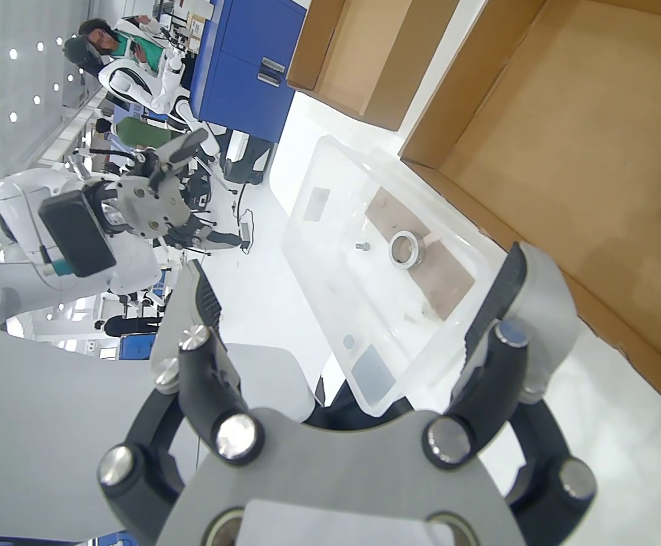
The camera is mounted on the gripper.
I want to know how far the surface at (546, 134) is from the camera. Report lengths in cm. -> 24cm.
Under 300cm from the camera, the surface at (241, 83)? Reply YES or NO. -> YES
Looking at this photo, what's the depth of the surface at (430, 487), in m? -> Roughly 0.05m.
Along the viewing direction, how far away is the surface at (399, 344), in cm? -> The depth is 38cm.
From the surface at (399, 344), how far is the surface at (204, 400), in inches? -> Roughly 13in.
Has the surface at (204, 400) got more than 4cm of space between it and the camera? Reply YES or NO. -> YES
